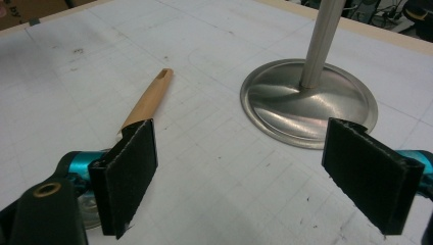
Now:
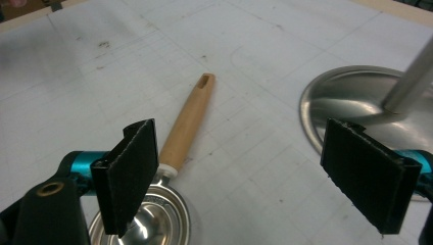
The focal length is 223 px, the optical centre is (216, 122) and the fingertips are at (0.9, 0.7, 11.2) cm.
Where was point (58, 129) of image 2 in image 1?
[33, 118]
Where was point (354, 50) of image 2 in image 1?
[288, 48]
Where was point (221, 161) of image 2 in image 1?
[173, 133]
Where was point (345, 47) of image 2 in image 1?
[281, 46]
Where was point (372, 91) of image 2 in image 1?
[294, 75]
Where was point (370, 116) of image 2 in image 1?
[292, 94]
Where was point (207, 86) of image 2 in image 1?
[165, 78]
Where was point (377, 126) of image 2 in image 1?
[296, 101]
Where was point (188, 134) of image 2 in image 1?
[146, 112]
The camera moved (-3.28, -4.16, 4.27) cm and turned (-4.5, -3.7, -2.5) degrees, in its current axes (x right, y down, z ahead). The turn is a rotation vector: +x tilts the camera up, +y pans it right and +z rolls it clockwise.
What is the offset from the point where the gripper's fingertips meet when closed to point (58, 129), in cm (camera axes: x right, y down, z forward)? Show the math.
Same point in image 1: (33, 118)
Lens distortion: small
With the camera's turn undone = (33, 118) rotated by (4.5, 3.7, 2.5) degrees = (56, 94)
Disparity in y = 94 - 129 = -35 px
Pixels from centre = 94 - 122 = -28 px
Depth = (focal length * move down - pixels from centre * move ahead) / disparity = (223 * (-4.16) - (-28) * 4.27) / (-35) = (-927.68 - (-119.56)) / (-35) = -808.12 / (-35) = 23.1 cm
Right of the camera = (x - centre x) * depth / focal length = (58 - 216) * 23.1 / 223 = -16.4 cm
Down from the camera = (y - centre y) * depth / focal length = (129 - 122) * 23.1 / 223 = 0.7 cm
From the fingertips = (right, down, depth) - fingertips = (-16.4, 0.7, 23.1) - (0.9, 0.7, 11.2) = (-17.3, 0.0, 11.9) cm
Between the fingers? no
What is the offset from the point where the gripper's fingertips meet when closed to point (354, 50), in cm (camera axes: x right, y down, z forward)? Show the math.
Same point in image 1: (288, 48)
Lens distortion: small
With the camera's turn undone = (288, 48) rotated by (4.5, 3.7, 2.5) degrees = (310, 30)
Disparity in x = 310 - 354 = -44 px
Pixels from centre = 310 - 216 = 94 px
Depth = (focal length * move right - pixels from centre * move ahead) / disparity = (223 * (-3.28) - 94 * 4.27) / (-44) = (-731.44 - 401.38) / (-44) = -1132.82 / (-44) = 25.7 cm
Right of the camera ≈ 16.2 cm
Down from the camera ≈ -8.4 cm
From the fingertips = (right, down, depth) - fingertips = (16.2, -8.4, 25.7) - (0.9, 0.7, 11.2) = (15.3, -9.1, 14.5) cm
Between the fingers? no
